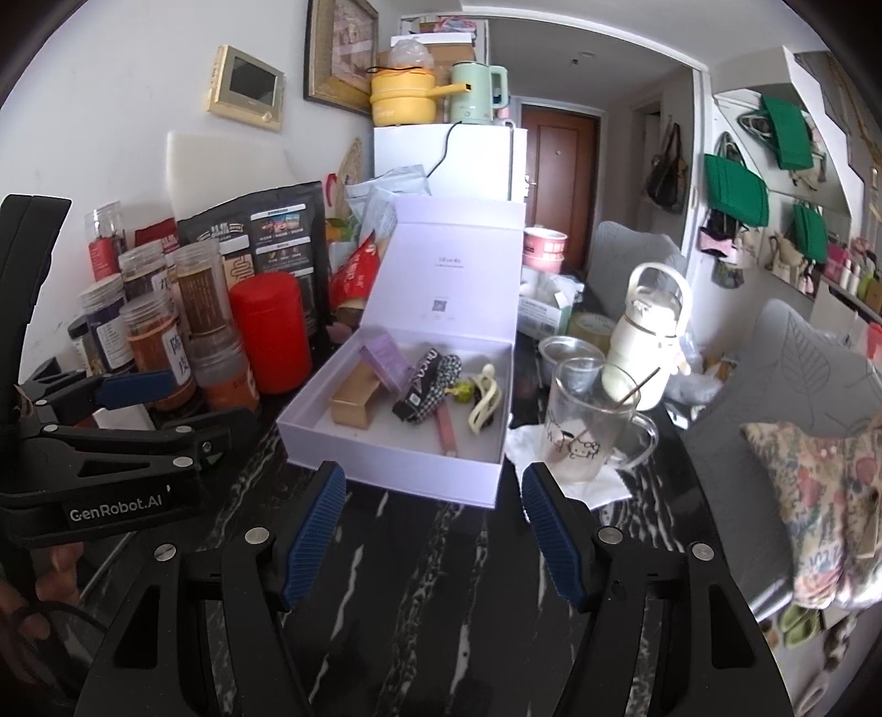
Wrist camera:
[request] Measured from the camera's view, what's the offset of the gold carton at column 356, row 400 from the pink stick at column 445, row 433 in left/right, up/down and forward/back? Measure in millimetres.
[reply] 98 to the left, then 35 up, then 3 forward
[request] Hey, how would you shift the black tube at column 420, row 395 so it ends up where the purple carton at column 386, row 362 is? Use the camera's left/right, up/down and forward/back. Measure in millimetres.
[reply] 42 to the left, then 38 up, then 29 forward
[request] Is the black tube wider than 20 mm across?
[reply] yes
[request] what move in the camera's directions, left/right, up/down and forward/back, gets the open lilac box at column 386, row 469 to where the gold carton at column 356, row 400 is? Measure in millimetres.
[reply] 42 to the left, then 59 up, then 66 forward
